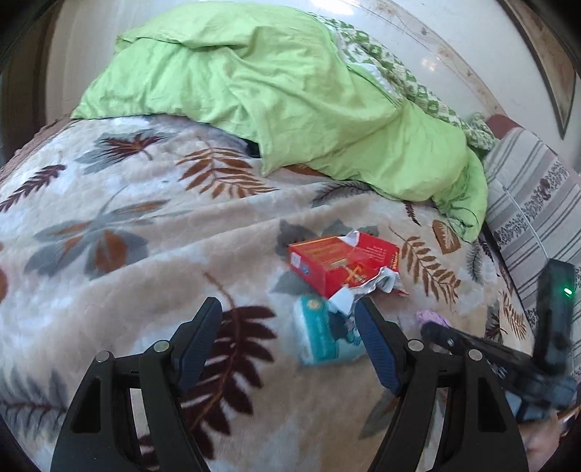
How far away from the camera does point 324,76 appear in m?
0.29

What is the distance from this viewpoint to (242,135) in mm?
304

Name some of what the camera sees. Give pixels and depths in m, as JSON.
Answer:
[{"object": "purple paper wad", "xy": [432, 318], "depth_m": 0.187}, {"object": "green duvet", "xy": [291, 94], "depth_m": 0.284}, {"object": "torn red box", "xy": [341, 263], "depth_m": 0.197}, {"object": "leaf-patterned blanket", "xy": [109, 225], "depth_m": 0.155}, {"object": "blue tissue pack", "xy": [323, 334], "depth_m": 0.144}]

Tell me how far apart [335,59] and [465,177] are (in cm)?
49.5

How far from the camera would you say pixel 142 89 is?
0.25 m

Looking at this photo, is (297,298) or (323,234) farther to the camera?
(323,234)

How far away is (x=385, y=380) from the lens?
0.07 m

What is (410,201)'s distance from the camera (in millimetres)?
481

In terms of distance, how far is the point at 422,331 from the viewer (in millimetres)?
181

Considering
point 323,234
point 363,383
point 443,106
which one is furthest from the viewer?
point 443,106

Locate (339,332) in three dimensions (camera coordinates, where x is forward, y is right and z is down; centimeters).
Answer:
(14.9, 3.6, 6.5)

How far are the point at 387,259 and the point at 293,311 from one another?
5.34 inches

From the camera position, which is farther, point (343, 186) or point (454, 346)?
point (343, 186)

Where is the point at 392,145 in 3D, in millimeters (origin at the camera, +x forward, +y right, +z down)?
(407, 220, -206)

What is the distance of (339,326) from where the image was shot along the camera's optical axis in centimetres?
15.2

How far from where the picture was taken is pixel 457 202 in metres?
0.50

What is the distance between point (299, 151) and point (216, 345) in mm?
293

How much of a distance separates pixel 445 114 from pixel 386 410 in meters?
0.74
